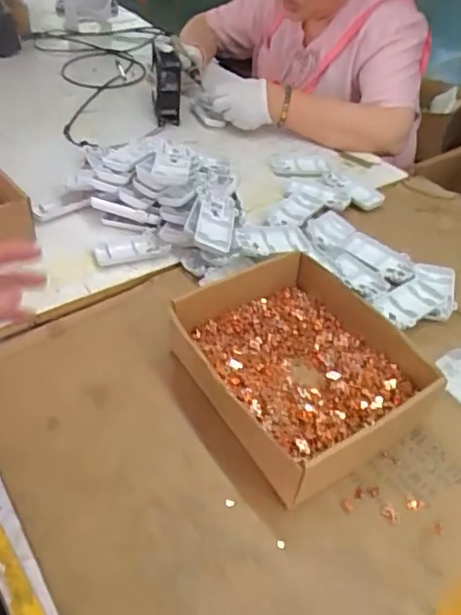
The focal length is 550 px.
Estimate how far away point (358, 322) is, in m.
0.52
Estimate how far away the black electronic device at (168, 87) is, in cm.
97.5
